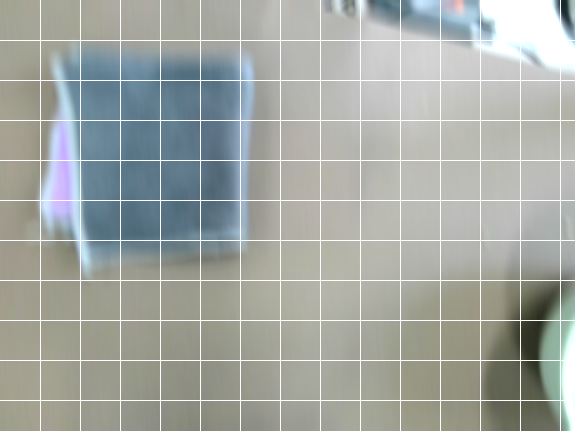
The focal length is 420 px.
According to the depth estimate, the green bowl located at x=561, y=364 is 239 mm from the camera.
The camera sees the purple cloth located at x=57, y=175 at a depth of 268 mm.
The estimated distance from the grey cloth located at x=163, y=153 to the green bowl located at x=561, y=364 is 272 mm.
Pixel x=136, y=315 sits 274 mm from the camera.
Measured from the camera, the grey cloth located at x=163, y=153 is 268 mm away.
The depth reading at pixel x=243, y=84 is 269 mm.
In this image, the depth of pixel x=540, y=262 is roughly 282 mm.
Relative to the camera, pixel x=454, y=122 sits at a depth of 283 mm.
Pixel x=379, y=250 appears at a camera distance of 279 mm.
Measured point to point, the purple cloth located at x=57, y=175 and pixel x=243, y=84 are 134 mm apart.
